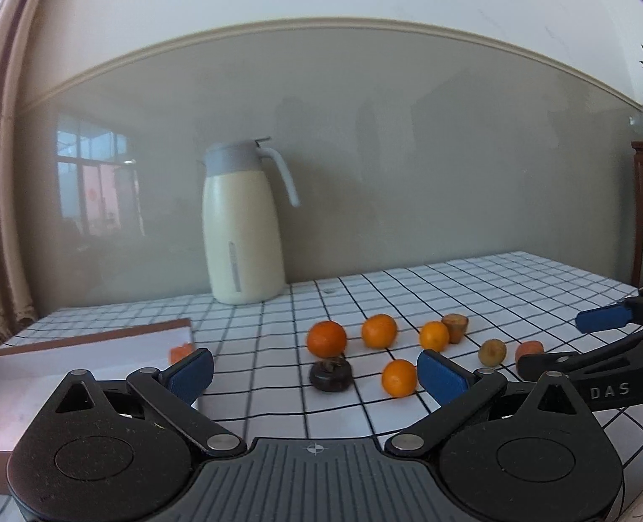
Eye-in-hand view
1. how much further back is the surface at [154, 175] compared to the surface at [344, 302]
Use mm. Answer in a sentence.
Measured from the camera, the surface at [154, 175] sits behind the surface at [344, 302] by 85mm.
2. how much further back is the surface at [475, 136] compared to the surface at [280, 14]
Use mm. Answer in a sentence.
Measured from the camera, the surface at [475, 136] sits behind the surface at [280, 14] by 94mm.
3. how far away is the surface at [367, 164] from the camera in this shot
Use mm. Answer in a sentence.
The range from the camera to the surface at [367, 164] is 619mm.
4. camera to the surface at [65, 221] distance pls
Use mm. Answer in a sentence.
The surface at [65, 221] appears at a camera distance of 552mm.
